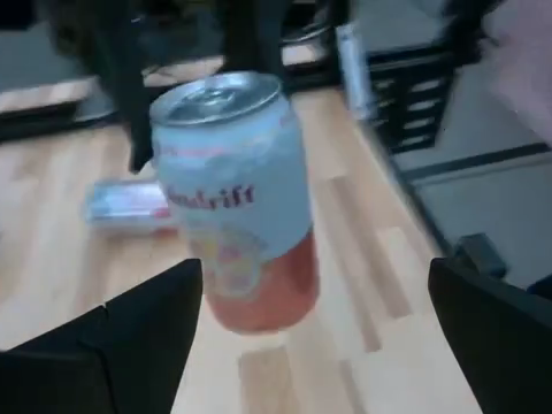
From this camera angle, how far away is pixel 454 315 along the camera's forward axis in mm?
92

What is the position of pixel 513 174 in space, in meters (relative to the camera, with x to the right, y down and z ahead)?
(0.974, -0.134, 1.502)

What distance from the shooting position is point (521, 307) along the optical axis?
0.237 feet

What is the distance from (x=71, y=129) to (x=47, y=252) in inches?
10.46

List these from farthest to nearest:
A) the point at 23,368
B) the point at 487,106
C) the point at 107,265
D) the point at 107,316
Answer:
the point at 487,106 > the point at 107,265 > the point at 107,316 > the point at 23,368

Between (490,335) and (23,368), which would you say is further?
(490,335)

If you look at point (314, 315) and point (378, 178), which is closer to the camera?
point (314, 315)

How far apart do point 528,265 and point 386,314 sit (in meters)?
1.150

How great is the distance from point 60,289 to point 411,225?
1.341 feet

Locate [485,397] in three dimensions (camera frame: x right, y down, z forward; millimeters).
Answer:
(47, 43, 82)

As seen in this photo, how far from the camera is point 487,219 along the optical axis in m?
1.375

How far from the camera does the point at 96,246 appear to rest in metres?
0.457

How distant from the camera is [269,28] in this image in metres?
0.179

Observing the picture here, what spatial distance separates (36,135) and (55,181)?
0.463ft

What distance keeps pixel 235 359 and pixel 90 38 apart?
29.1 cm

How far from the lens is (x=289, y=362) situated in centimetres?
34.3

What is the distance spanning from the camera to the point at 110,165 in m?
0.565

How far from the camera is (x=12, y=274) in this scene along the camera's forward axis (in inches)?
17.21

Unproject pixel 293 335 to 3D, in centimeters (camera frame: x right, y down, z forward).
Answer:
(1.7, 12.5, 36.1)

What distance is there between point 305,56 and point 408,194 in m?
0.390

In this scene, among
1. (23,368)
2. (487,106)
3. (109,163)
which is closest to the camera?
(23,368)

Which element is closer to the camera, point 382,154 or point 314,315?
point 314,315

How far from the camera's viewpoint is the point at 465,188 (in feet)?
4.863
